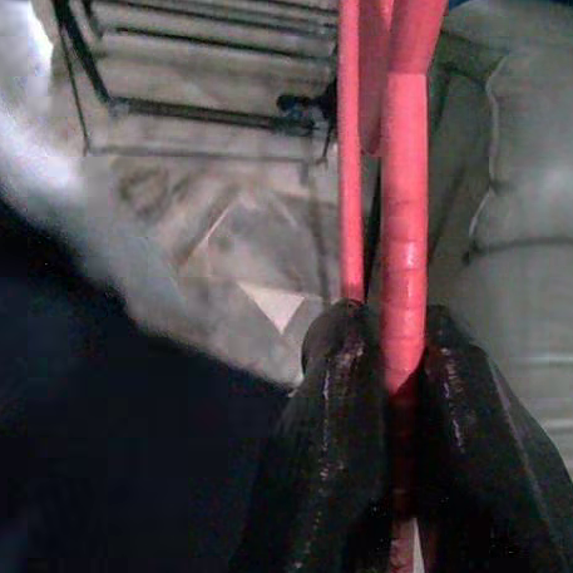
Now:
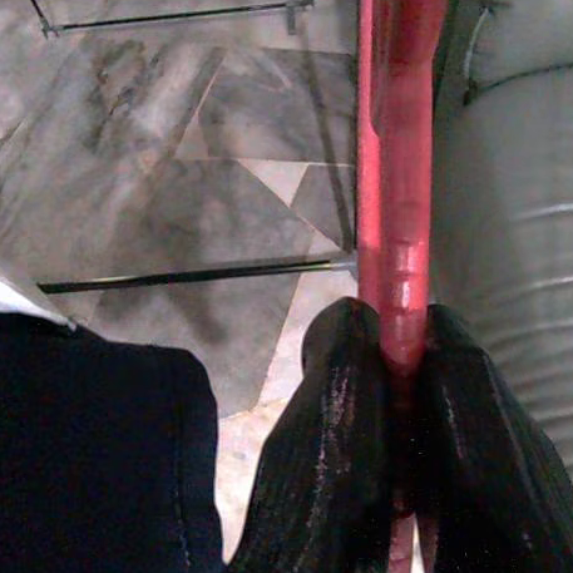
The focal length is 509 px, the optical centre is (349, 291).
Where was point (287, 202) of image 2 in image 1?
[280, 329]
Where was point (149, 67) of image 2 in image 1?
[170, 192]
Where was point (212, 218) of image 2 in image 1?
[207, 332]
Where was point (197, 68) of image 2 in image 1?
[213, 200]
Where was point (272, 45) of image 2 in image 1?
[284, 191]
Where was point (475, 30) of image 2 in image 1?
[481, 204]
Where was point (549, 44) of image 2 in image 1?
[543, 222]
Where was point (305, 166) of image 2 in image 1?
[301, 299]
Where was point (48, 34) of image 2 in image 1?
[86, 153]
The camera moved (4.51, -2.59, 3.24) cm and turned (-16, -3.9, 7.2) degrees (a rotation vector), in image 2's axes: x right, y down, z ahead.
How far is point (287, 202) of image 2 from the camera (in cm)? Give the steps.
In image 1: (280, 329)
Lens distortion: small
Corrected for the turn = (280, 329) rotated by (16, 3.9, -7.2) degrees = (311, 192)
Disparity in x = 311 − 287 = 24 px
Pixels from centre = 311 − 349 = -38 px
Depth = (focal length × move right − pixels from centre × move ahead) / disparity = (509 × 4.51 − (-38) × 3.24) / 24 = (2295.59 − (-123.12)) / 24 = 2418.71 / 24 = 100.8 cm
